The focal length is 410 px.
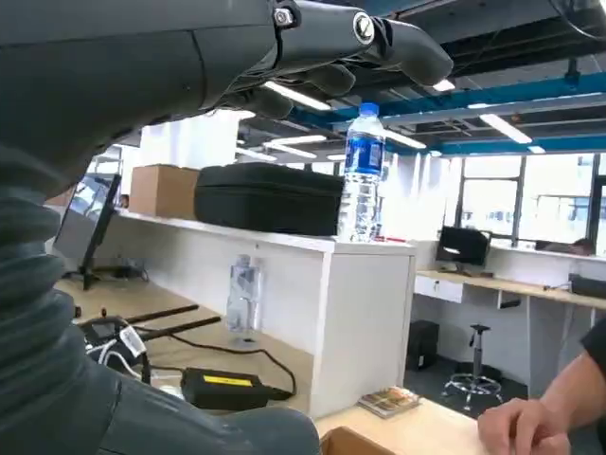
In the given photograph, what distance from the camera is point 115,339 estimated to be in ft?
1.60

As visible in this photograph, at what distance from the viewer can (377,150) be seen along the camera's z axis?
0.62 meters

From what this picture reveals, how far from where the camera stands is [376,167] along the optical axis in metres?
0.62

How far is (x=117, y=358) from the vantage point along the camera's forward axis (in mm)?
485

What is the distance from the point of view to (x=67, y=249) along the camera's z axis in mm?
1344
